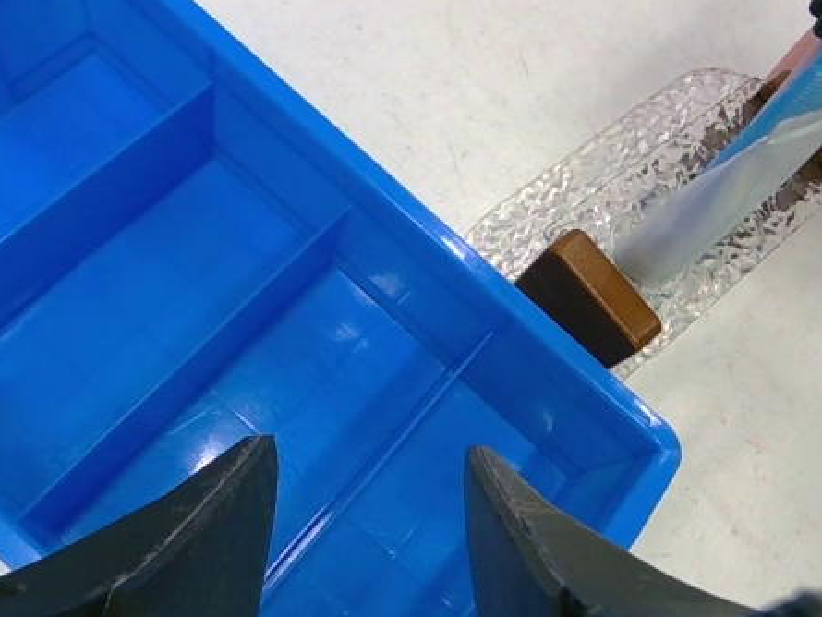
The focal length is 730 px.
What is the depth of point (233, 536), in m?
0.115
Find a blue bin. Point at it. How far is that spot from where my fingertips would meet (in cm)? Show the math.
Where the fingertips would meet: pixel (366, 459), depth ≈ 14.9 cm
Blue bin: pixel (96, 257), depth ≈ 34.1 cm
Forward = object depth − fingertip depth = 34.1 − 14.9 = 19.2 cm
Right of the fingertips ≈ -13.4 cm
Down from the fingertips ≈ -7.3 cm
Total distance = √(forward² + right² + down²) = √(19.2² + (-13.4)² + (-7.3)²) = 24.5 cm
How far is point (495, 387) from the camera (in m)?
0.349
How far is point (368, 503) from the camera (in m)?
0.341
